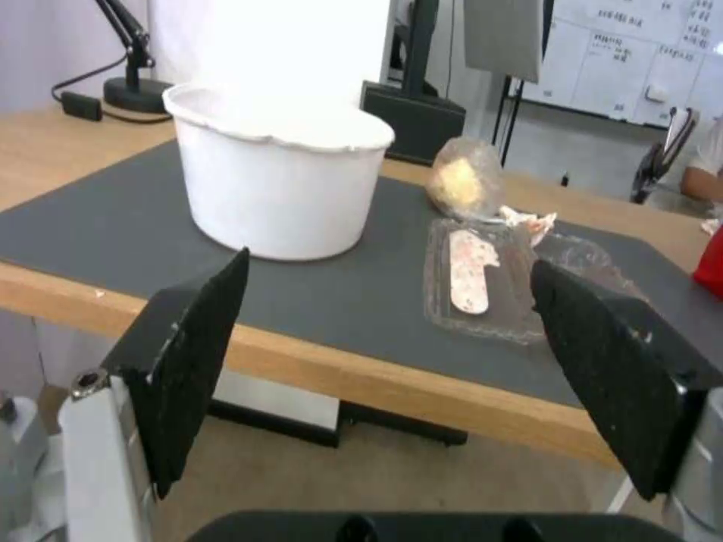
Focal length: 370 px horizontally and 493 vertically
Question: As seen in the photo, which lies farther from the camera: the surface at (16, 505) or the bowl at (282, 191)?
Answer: The bowl at (282, 191)

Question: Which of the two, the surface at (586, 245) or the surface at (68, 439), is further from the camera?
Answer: The surface at (586, 245)

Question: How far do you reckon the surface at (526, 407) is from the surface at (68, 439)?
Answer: 26.2 cm

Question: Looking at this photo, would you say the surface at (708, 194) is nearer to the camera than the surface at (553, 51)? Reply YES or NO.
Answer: YES

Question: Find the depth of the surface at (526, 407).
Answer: 25.9 cm

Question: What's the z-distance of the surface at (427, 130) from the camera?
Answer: 70.3 cm

